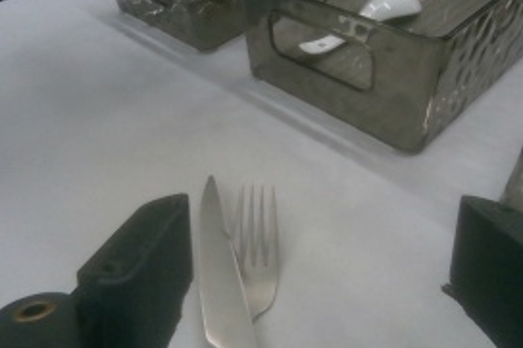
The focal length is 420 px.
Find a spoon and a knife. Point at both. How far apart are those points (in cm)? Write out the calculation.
Spoon: pixel (393, 4), depth ≈ 35.6 cm
Knife: pixel (225, 314), depth ≈ 18.3 cm
Difference in the image plane ≈ 24.5 cm
Depth difference = 35.6 - 18.3 = 17.3 cm
Distance = √(difference in the image plane² + depth difference²) = √(24.5² + 17.3²) = 30.0 cm
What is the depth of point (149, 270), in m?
0.07
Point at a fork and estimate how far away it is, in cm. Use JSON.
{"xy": [254, 235], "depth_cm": 22.2}
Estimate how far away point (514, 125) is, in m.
0.27
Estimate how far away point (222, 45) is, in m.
0.36
